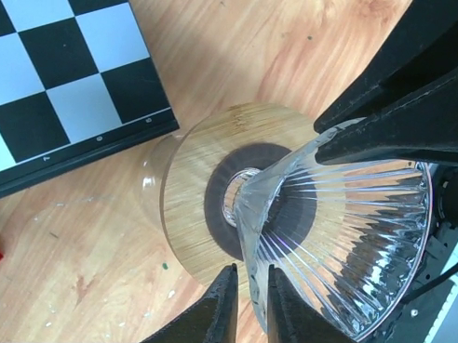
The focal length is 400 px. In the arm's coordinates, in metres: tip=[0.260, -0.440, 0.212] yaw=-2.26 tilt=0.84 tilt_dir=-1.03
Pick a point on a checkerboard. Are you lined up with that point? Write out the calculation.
Checkerboard: at (12, 84)
Spot straight below the gripper: (221, 254)
Offset right in the picture ~ -0.101 m
Offset up in the picture ~ 0.093 m
Picture right, in the arm's axes = (cos(yaw), sin(yaw)) = (cos(-2.26), sin(-2.26)) = (-0.636, -0.772)
Picture up, in the arm's axes = (-sin(yaw), cos(yaw)) = (0.772, -0.636)
Move = offset right * picture right + offset up * picture up = -0.101 * (-0.636, -0.772) + 0.093 * (0.772, -0.636) = (0.136, 0.019) m
Goal = tip + move = (0.260, -0.440) + (0.136, 0.019) = (0.396, -0.421) m
Distance to move = sqrt(0.136**2 + 0.019**2) = 0.137 m
Lined up (within 0.02 m)? 0.137 >= 0.02, so no
